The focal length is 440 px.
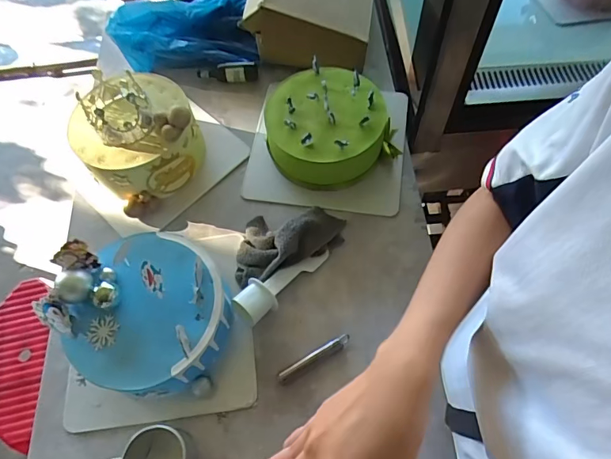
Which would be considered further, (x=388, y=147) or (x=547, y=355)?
(x=388, y=147)

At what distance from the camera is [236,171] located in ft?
2.596

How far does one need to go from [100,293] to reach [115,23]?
59.2 centimetres

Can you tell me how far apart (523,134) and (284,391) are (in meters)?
0.441

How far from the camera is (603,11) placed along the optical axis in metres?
1.023

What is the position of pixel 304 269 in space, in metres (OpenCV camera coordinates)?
(-0.002, 0.062, 0.686)

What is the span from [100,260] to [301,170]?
32.9 cm

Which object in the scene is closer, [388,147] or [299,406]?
[299,406]

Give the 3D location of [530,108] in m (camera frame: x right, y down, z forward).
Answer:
(0.457, -0.245, 0.901)

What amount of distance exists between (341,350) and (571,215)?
1.398 feet

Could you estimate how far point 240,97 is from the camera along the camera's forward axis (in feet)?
2.915

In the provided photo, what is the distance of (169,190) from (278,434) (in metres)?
0.431

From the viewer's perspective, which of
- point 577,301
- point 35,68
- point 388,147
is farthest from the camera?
point 35,68

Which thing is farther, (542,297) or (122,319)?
(122,319)

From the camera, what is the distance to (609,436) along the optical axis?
0.232 m

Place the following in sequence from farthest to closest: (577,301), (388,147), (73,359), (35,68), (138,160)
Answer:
(35,68)
(388,147)
(138,160)
(73,359)
(577,301)

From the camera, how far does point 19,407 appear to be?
0.854 metres

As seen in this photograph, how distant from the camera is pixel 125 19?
90.2 centimetres

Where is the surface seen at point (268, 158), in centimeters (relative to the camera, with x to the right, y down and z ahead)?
(-6.5, -12.5, 78.3)

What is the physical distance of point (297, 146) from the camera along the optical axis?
69.5 cm

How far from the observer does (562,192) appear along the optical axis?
0.876 ft

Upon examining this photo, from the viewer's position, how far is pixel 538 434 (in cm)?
27.4

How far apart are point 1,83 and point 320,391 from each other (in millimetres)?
2212
